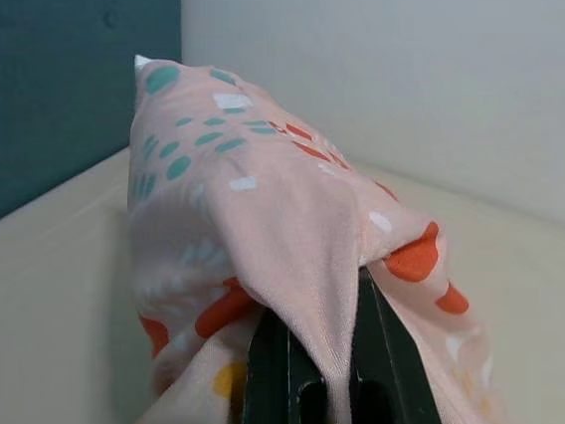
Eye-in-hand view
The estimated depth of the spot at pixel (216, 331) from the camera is 0.09 meters.
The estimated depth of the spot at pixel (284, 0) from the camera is 0.81 meters.
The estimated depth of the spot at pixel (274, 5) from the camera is 0.82 meters.
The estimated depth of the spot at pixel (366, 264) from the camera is 0.09 meters.
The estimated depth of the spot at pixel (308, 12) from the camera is 0.81 meters.
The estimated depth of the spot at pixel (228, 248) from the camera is 0.09 meters.
